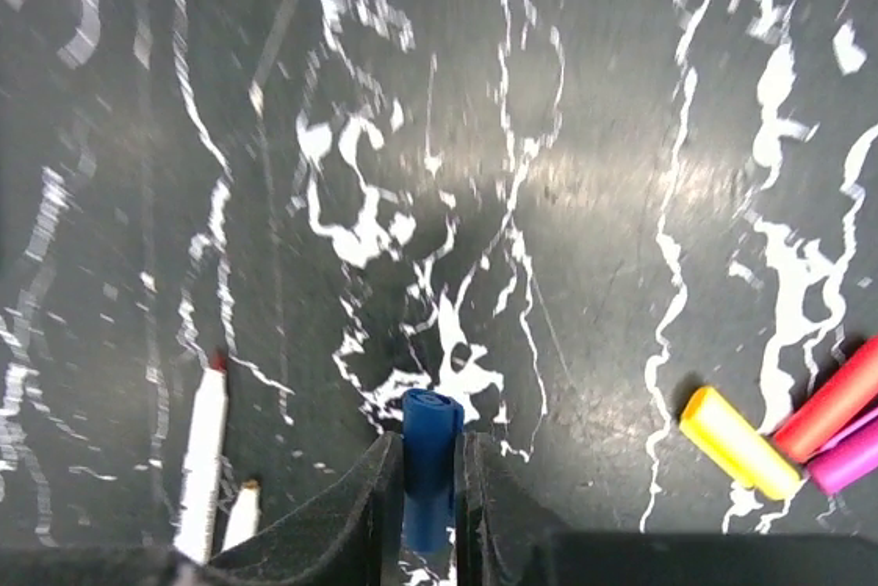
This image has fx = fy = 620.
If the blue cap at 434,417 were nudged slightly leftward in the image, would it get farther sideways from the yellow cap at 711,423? yes
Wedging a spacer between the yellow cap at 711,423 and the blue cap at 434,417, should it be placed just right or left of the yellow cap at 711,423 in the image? left
